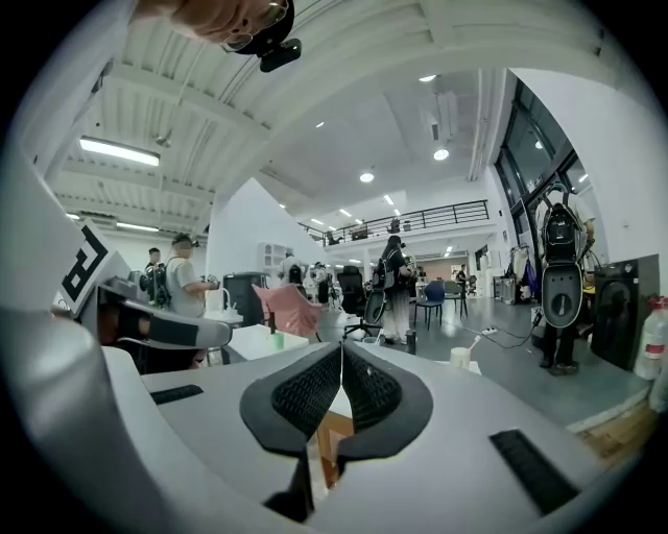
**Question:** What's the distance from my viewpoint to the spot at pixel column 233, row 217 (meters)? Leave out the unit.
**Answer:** 2.91

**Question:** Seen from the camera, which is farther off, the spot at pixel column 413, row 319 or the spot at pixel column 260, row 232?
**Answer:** spot at pixel column 260, row 232

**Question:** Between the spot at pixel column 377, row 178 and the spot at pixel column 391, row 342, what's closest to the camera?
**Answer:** spot at pixel column 391, row 342

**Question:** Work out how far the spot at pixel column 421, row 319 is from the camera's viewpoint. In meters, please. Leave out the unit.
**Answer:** 2.97

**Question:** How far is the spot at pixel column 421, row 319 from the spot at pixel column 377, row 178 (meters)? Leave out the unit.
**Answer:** 6.29

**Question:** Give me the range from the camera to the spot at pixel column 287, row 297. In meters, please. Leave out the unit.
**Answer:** 1.52

